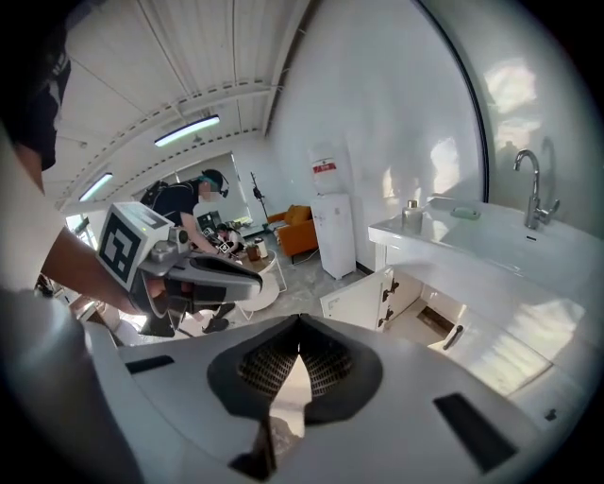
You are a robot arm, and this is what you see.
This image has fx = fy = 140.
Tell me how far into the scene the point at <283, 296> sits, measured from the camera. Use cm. Approximately 136.3 cm.
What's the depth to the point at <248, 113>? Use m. Roughly 2.330 m from the viewpoint.
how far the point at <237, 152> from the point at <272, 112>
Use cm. 147.1 cm or so.
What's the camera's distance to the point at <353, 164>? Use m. Estimated at 1.047 m.
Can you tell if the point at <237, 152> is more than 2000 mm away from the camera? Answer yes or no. Yes.
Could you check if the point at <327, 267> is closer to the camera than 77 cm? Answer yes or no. No.
